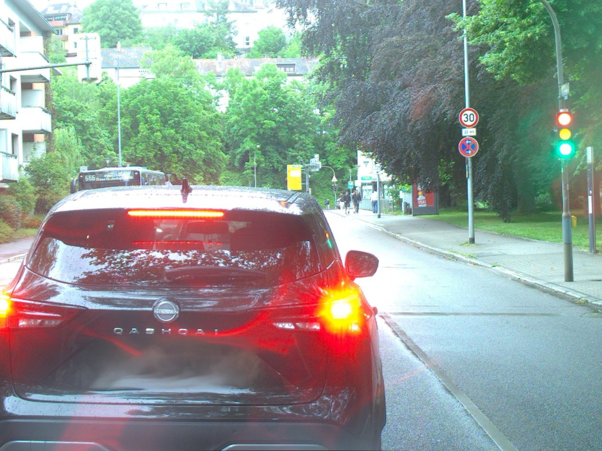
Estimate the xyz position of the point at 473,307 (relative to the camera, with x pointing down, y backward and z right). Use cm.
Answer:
(119, -1891, 252)

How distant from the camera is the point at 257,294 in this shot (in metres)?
5.21

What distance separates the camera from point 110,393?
16.8 ft

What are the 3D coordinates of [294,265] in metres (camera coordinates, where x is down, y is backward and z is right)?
(0.16, -5.15, -0.03)

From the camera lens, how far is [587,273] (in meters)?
25.6

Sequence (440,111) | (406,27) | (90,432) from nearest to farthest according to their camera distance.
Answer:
(90,432), (440,111), (406,27)

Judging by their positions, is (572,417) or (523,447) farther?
(572,417)

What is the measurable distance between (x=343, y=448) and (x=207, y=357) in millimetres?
661

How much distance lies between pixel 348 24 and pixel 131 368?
62.3 metres

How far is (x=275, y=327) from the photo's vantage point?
5.17 m

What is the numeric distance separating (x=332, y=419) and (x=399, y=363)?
7.32m

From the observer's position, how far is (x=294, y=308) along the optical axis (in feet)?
16.9

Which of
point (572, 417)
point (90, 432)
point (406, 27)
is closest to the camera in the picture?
point (90, 432)

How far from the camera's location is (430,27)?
189 ft

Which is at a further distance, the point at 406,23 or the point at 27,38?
the point at 27,38

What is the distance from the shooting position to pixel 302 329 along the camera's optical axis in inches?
205

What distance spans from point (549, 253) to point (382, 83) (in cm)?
2659

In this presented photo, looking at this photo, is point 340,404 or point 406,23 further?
point 406,23

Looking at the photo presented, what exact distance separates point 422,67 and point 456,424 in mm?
49970

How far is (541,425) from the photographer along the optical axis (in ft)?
29.8

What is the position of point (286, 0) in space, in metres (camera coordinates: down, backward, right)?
(-11.14, -64.02, -0.73)

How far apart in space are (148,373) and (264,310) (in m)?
0.52

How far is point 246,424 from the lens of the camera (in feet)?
16.7
